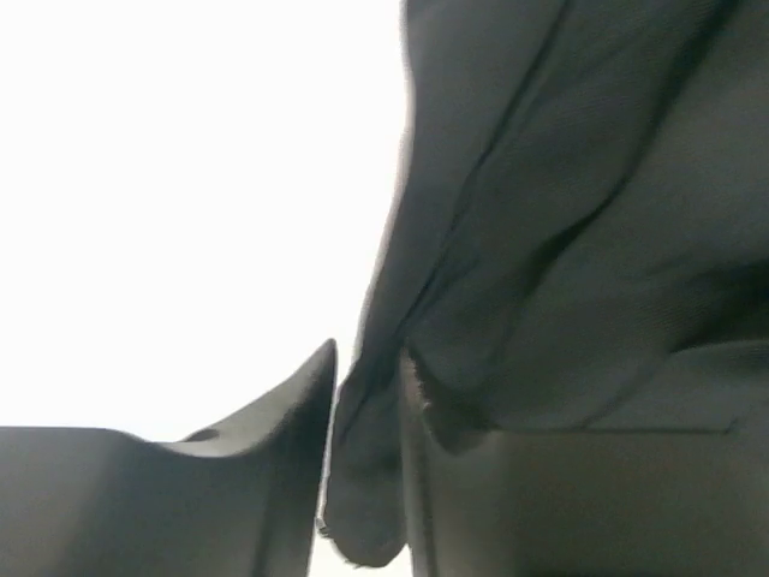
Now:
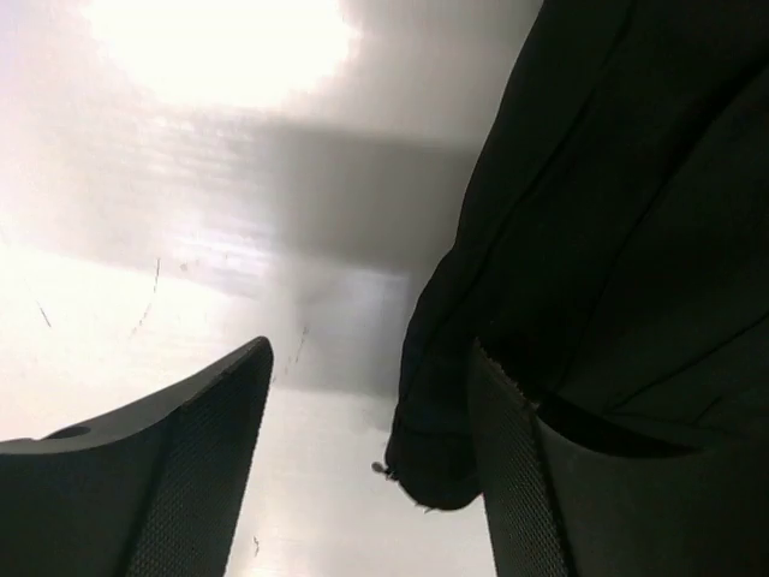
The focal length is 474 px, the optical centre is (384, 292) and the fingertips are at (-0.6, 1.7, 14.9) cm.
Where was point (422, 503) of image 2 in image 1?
[351, 559]
